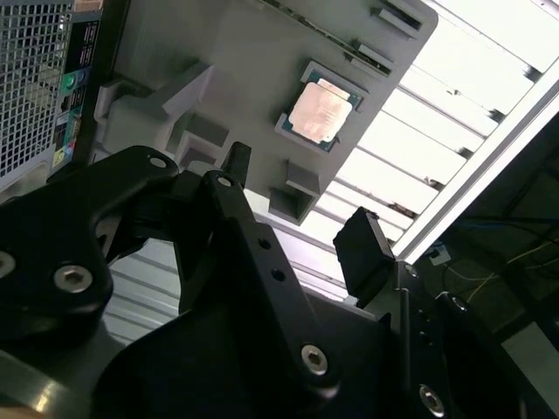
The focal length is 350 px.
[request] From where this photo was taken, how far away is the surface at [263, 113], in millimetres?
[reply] 304mm.
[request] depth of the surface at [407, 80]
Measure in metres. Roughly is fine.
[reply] Close to 0.29m.
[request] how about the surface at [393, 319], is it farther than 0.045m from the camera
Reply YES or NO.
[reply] YES.
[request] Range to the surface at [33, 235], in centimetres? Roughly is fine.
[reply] It's about 6cm away.
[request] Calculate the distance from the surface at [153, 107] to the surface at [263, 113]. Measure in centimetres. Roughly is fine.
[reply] approx 14cm
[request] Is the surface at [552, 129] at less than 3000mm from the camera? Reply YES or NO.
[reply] YES.
